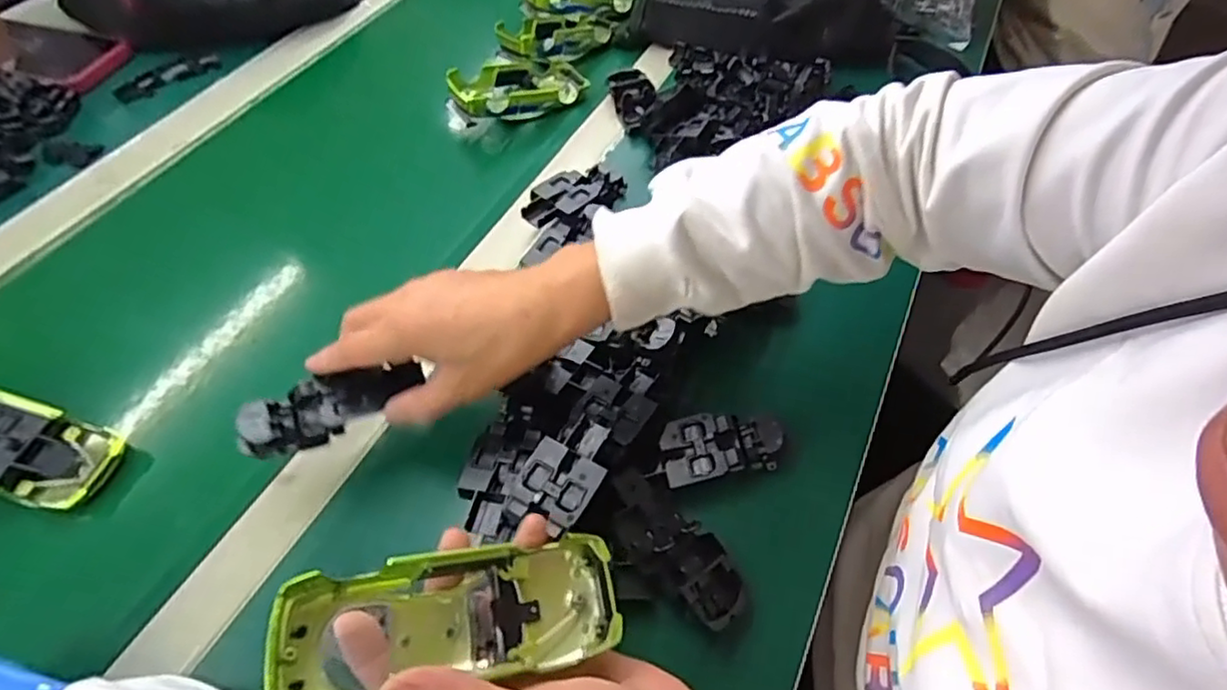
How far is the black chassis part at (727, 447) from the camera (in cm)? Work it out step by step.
Edge pixels: (656, 461), (785, 435)
True size ≈ 8.4 cm
Apparent size = √((785 - 656)² + (461 - 435)²) = 132 px
Focal length ≈ 640 px
Depth = focal length · true size / apparent size = 640 · 8.4 / 132 = 40.7 cm
